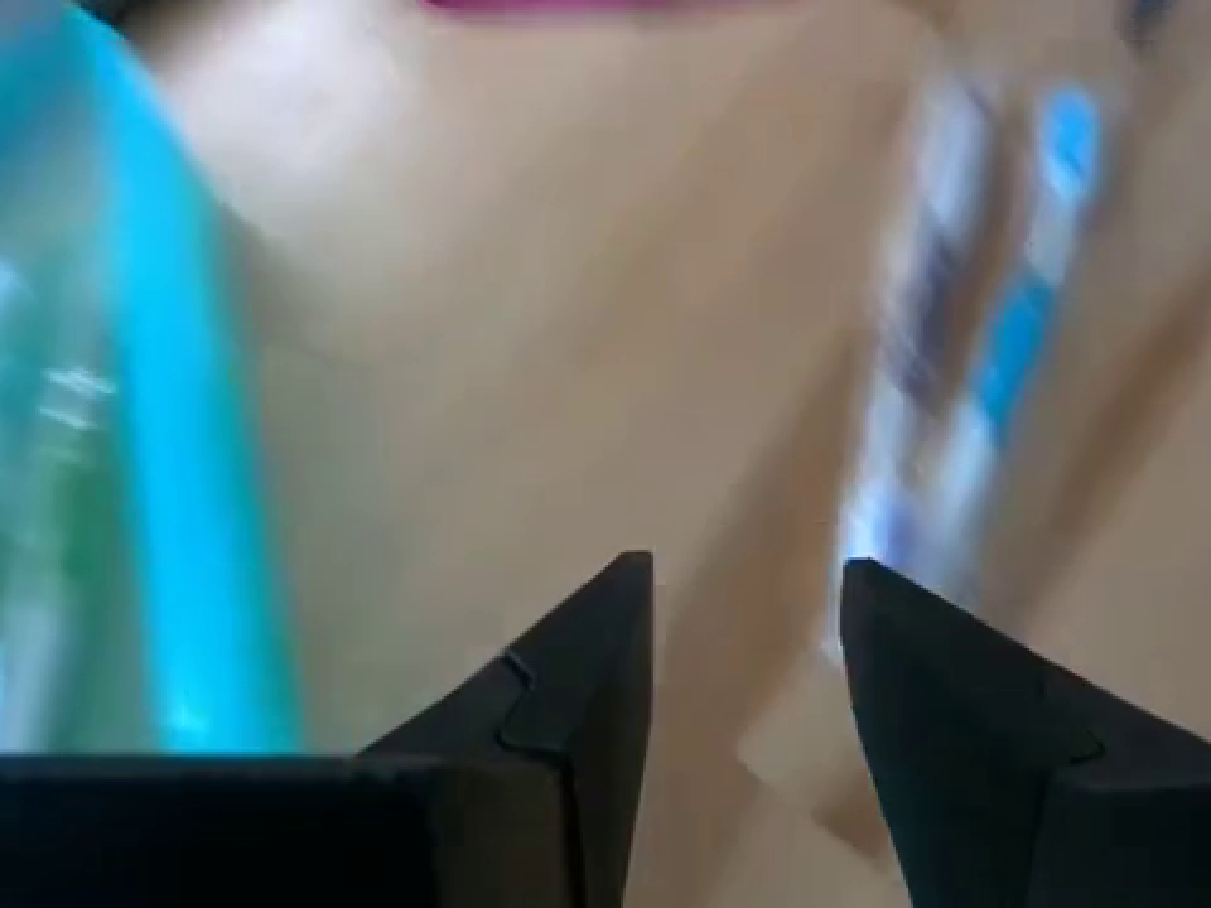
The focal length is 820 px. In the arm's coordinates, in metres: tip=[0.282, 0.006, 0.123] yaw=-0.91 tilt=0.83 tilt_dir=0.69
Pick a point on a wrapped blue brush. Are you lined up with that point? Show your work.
Wrapped blue brush: pixel (995, 331)
Where the gripper would land, going straight down: (724, 741)
Error right in the picture ≈ 0.085 m
Error up in the picture ≈ 0.115 m
Picture right, in the arm's axes = (cos(yaw), sin(yaw)) = (cos(-0.91), sin(-0.91)) = (0.614, -0.790)
Picture up, in the arm's axes = (-sin(yaw), cos(yaw)) = (0.790, 0.614)
Move = error right × picture right + error up × picture up = 0.085 × (0.614, -0.790) + 0.115 × (0.790, 0.614) = (0.143, 0.003) m
New position = tip + move = (0.282, 0.006) + (0.143, 0.003) = (0.425, 0.009) m
Length of the move = √(0.143² + 0.003²) = 0.143 m
Lined up (within 0.02 m)? 0.143 ≥ 0.02, so no
